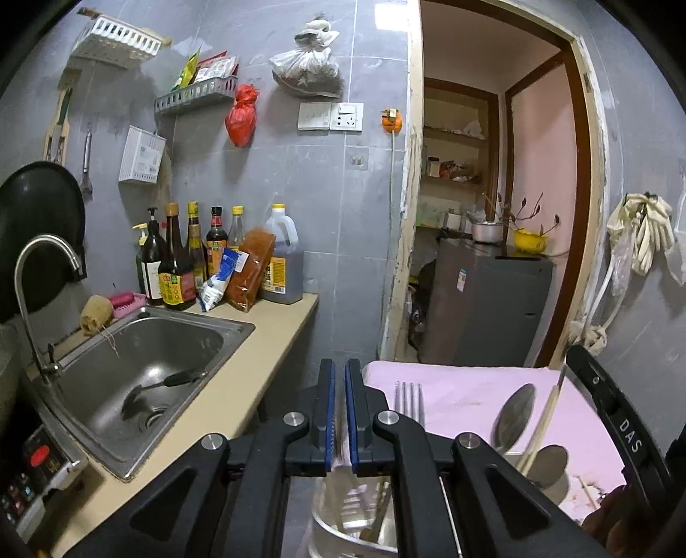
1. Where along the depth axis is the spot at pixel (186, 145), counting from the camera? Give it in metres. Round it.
0.64
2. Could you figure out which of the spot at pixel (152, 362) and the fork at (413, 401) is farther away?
spot at pixel (152, 362)
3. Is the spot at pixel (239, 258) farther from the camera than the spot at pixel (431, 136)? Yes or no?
No
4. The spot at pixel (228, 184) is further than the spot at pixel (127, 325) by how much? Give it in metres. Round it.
0.18
